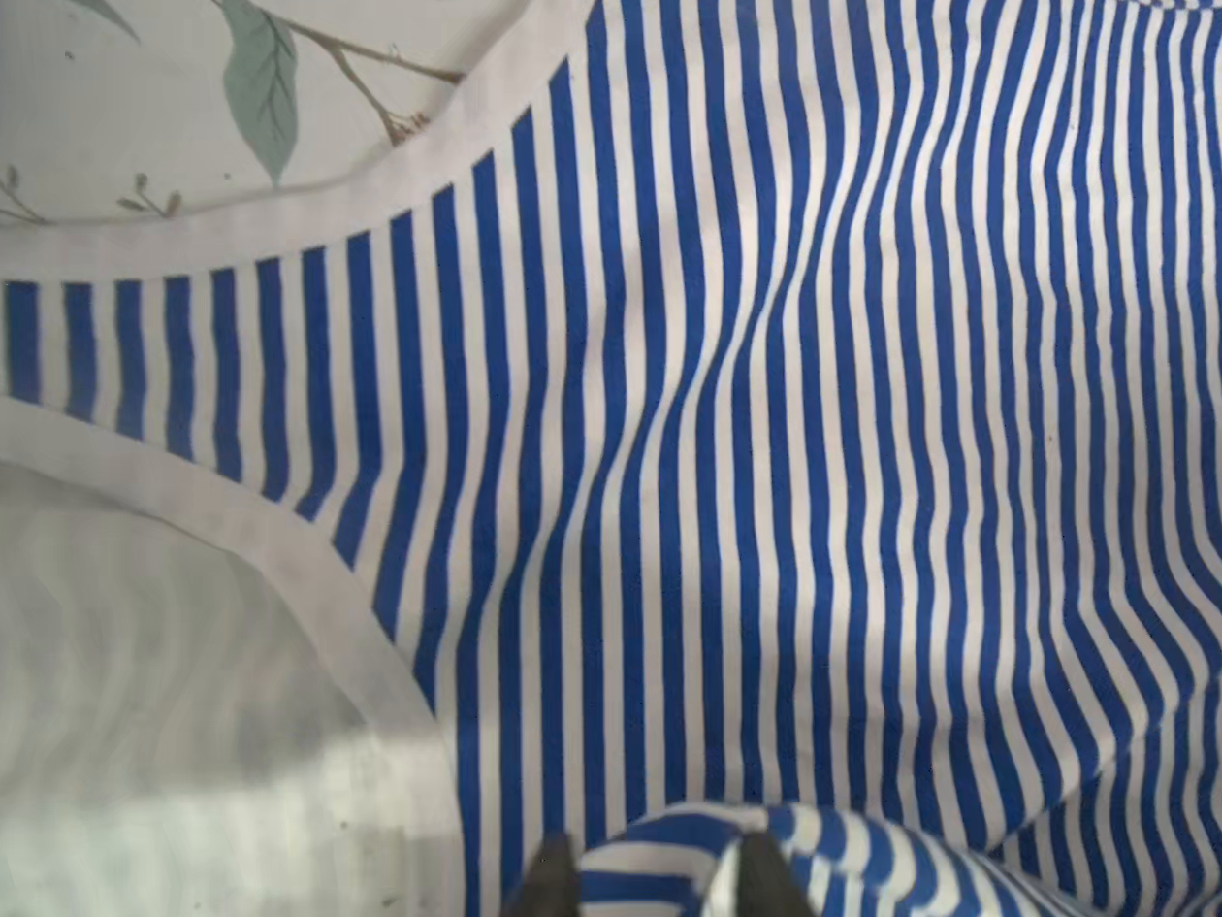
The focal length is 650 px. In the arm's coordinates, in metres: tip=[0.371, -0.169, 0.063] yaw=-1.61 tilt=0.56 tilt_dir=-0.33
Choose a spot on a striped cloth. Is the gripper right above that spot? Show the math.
Striped cloth: pixel (930, 399)
Going straight down, the gripper lands at: (639, 753)
Offset right in the picture ≈ 0.076 m
Offset up in the picture ≈ 0.080 m
Picture right, in the arm's axes = (cos(yaw), sin(yaw)) = (cos(-1.61), sin(-1.61)) = (-0.039, -0.999)
Picture up, in the arm's axes = (-sin(yaw), cos(yaw)) = (0.999, -0.039)
Move = offset right × picture right + offset up × picture up = 0.076 × (-0.039, -0.999) + 0.080 × (0.999, -0.039) = (0.077, -0.079) m
Target = tip + move = (0.371, -0.169) + (0.077, -0.079) = (0.448, -0.248) m
Length of the move = √(0.077² + (-0.079)²) = 0.110 m
Lined up (within 0.02 m)? 0.110 ≥ 0.02, so no
